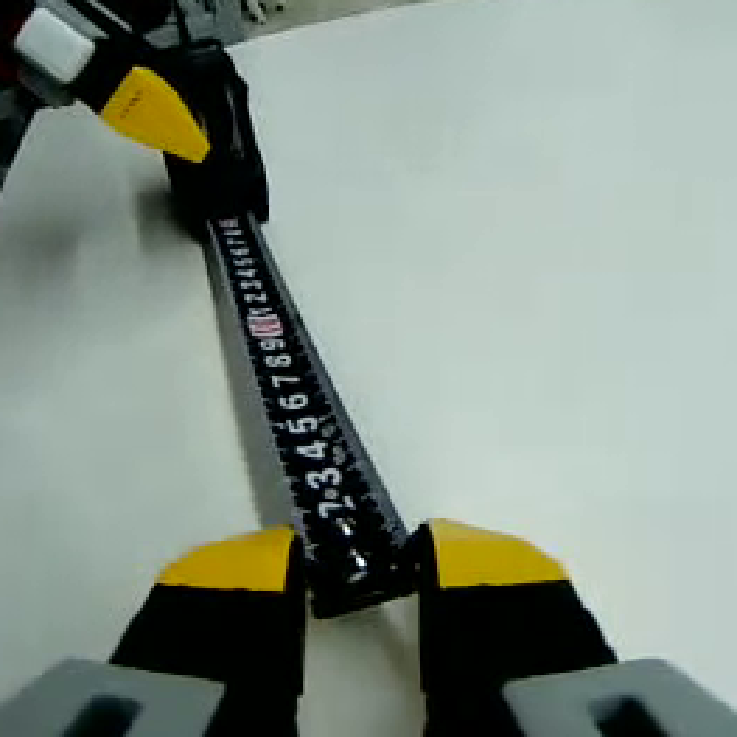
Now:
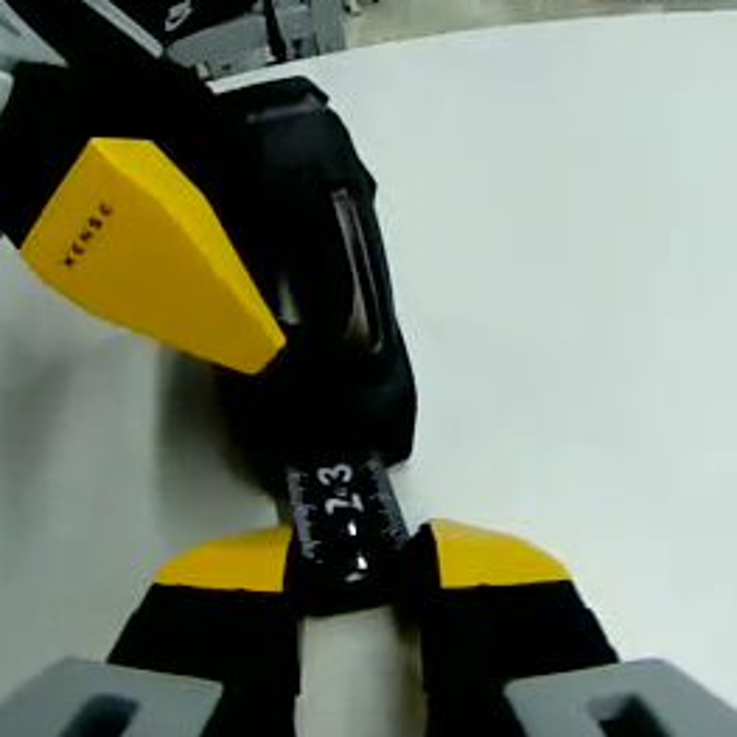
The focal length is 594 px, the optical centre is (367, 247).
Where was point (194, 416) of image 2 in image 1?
[153, 223]
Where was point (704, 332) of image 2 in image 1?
[445, 155]
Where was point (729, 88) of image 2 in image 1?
[526, 35]
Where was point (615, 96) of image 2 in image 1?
[432, 50]
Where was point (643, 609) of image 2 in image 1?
[385, 257]
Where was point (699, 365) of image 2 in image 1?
[436, 169]
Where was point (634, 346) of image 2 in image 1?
[399, 164]
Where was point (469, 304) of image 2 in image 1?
[307, 159]
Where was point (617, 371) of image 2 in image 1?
[386, 175]
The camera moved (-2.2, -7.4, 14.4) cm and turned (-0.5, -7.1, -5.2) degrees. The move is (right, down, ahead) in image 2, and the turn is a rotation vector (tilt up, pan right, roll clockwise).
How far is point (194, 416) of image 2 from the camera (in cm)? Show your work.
In image 1: (153, 223)
Lens distortion: too large to triangulate
Depth ≈ 16.7 cm
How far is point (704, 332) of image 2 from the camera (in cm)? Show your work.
In image 1: (445, 155)
Lens distortion: too large to triangulate
Depth ≈ 16.7 cm
